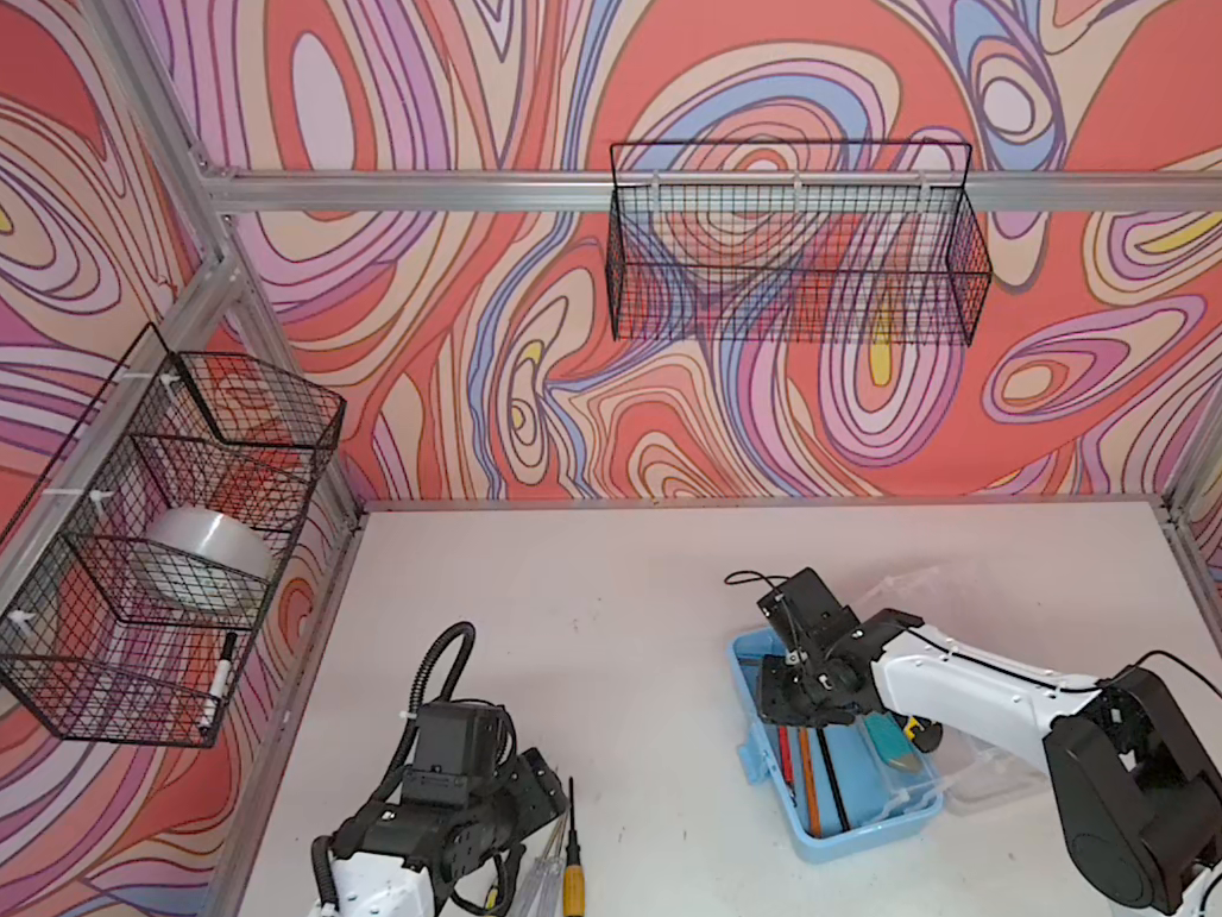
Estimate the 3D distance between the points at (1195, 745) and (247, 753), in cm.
98.1
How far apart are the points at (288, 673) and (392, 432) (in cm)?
34.5
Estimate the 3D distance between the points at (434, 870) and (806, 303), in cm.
76.9
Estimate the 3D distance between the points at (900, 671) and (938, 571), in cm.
35.6
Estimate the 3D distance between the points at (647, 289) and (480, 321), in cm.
20.9
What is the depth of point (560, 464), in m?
1.235
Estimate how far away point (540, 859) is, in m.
0.899
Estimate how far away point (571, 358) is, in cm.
110.8
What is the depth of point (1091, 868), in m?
0.568
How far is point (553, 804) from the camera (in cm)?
77.4
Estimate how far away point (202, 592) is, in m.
0.737
